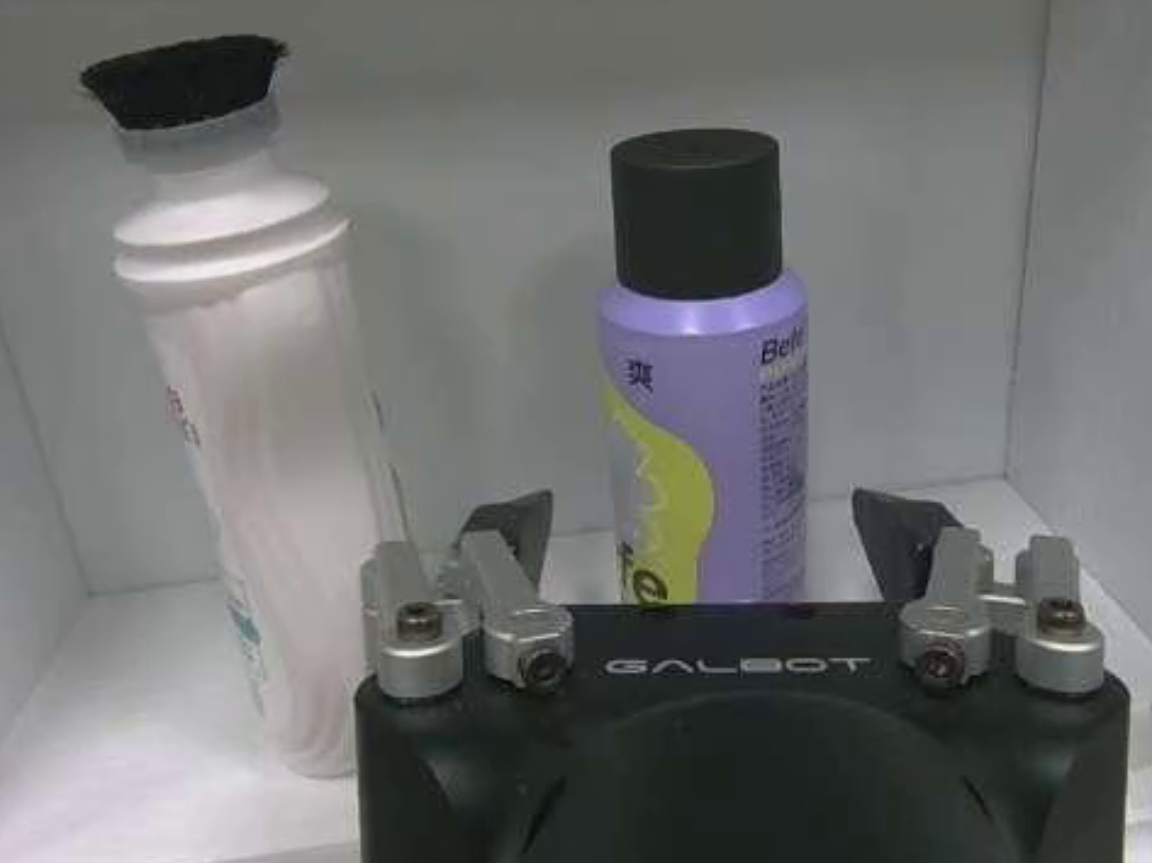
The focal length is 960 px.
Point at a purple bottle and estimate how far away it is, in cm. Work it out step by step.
Location: (705, 330)
Endpoints: (605, 366), (804, 366)
Size in the image = 804 - 605 = 199 px
Real size ≈ 4.1 cm
Distance = focal length × real size / size in the image = 960 × 4.1 / 199 = 19.8 cm
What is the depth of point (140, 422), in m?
0.252
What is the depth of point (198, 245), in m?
0.162
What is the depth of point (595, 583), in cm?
25.7
